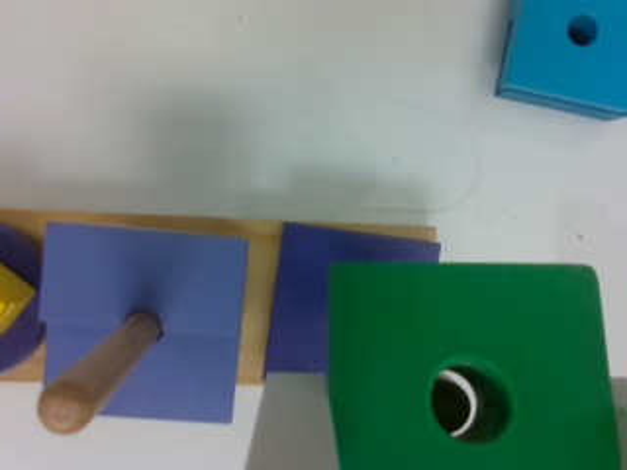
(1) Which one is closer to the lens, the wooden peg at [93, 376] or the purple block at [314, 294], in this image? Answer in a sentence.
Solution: The wooden peg is closest.
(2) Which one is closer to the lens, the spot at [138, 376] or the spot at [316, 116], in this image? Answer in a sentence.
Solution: The spot at [138, 376] is closest.
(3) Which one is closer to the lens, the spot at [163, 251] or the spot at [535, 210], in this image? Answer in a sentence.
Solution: The spot at [163, 251] is closest.
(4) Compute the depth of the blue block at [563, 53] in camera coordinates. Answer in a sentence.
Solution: That's 311 millimeters.
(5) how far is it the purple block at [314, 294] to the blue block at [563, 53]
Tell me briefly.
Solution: Best guess: 178 millimeters.
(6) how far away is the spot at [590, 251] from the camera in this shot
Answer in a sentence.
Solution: Its depth is about 343 millimeters.
